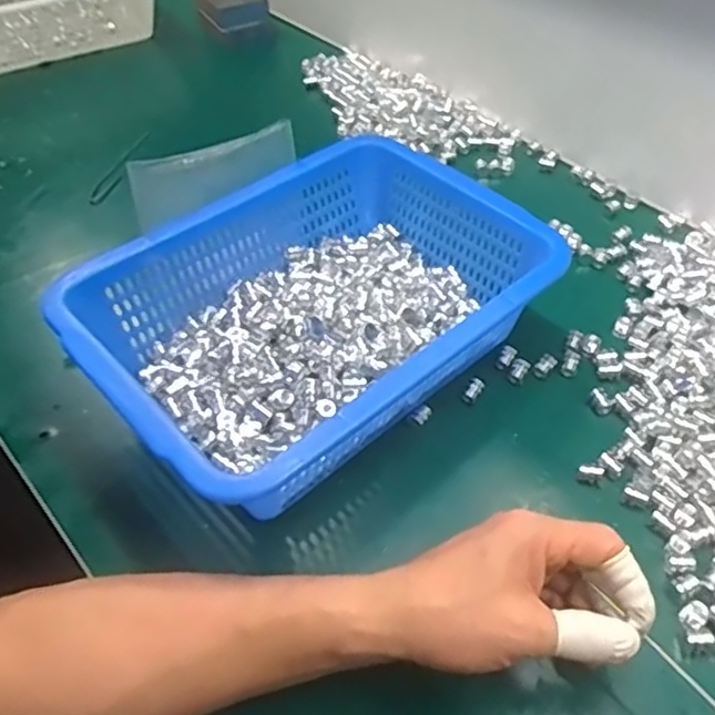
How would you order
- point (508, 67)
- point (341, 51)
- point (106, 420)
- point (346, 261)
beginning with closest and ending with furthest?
point (106, 420)
point (346, 261)
point (508, 67)
point (341, 51)

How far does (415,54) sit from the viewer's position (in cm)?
84.1

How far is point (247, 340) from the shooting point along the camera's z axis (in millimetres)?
514

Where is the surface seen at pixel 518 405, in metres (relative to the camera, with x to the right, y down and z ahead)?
(0.120, 0.035, 0.516)

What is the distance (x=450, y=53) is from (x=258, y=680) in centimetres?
70.1

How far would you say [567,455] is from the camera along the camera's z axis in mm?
484

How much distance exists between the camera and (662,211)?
2.140 ft

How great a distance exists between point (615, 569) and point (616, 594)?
0.013 metres

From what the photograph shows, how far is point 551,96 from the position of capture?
2.479ft

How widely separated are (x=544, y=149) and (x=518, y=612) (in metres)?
0.542

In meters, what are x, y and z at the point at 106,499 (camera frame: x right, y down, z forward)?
(-0.157, 0.089, 0.475)

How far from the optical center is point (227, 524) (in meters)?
0.469

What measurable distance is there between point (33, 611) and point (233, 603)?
0.310ft

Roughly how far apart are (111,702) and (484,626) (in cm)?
17.5

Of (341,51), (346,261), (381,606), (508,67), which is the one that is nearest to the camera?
(381,606)

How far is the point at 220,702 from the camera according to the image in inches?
14.26

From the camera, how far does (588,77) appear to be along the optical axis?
2.410 ft

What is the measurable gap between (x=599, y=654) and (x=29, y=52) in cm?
93.2

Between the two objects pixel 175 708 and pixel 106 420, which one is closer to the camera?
pixel 175 708

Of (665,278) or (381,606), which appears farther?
(665,278)

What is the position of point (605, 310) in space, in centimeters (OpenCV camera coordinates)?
(20.6, -3.9, 56.7)

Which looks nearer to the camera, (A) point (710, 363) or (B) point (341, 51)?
(A) point (710, 363)

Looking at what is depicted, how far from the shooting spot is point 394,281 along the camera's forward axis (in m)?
0.571
